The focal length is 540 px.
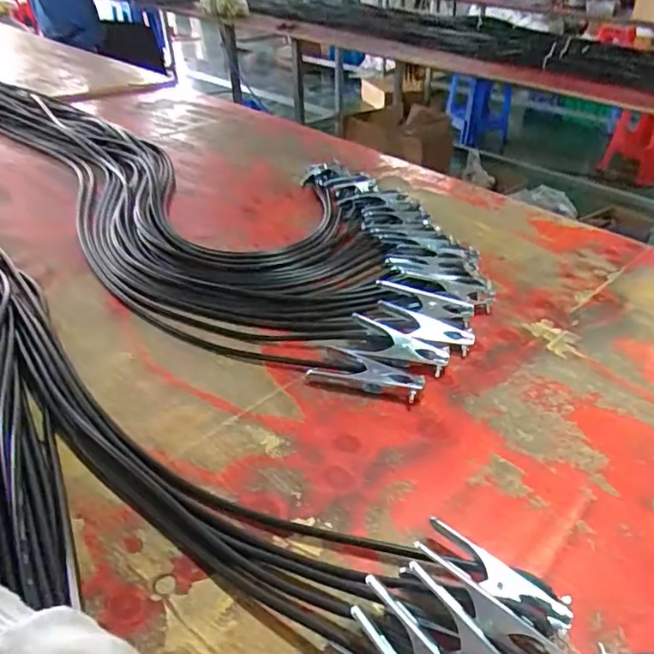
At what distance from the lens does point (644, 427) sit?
22.96 inches

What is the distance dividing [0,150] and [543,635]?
1.474 metres

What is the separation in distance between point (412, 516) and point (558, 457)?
184 mm

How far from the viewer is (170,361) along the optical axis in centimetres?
70.3

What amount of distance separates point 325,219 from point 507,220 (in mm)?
362

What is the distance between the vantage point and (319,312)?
0.781 meters

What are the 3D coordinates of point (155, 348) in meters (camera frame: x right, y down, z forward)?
(-0.217, 0.033, 0.726)

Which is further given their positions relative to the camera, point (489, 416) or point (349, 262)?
point (349, 262)

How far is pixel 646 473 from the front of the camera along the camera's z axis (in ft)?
1.722

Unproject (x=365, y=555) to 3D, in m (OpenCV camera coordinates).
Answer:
(0.033, 0.202, 0.453)

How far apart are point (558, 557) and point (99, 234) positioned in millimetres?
885

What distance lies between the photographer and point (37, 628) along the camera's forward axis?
10.29 inches

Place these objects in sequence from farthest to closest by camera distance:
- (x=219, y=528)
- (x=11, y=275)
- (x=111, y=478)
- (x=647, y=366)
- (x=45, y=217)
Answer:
1. (x=45, y=217)
2. (x=11, y=275)
3. (x=647, y=366)
4. (x=111, y=478)
5. (x=219, y=528)

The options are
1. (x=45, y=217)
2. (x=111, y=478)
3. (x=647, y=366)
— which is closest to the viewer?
(x=111, y=478)

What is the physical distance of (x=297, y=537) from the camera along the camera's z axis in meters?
0.468

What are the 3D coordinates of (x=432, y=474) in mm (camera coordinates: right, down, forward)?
(108, 152, 533)

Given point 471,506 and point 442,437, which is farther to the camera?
point 442,437

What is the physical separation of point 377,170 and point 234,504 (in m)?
1.042

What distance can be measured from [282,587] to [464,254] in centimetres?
62.4

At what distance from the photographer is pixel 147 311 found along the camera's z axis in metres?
0.803

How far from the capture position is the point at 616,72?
2367mm

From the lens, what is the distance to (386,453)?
1.843ft

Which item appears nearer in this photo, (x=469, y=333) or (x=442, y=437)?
(x=442, y=437)
